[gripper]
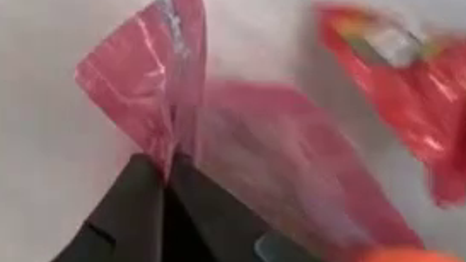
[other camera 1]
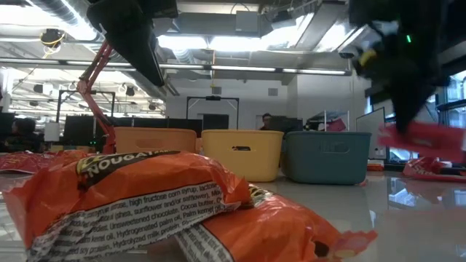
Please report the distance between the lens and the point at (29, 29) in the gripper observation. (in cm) 17.4
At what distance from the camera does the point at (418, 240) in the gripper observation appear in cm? 23.0
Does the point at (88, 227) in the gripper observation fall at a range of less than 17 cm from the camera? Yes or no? yes
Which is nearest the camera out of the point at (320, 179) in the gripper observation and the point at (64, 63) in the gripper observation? point at (64, 63) in the gripper observation
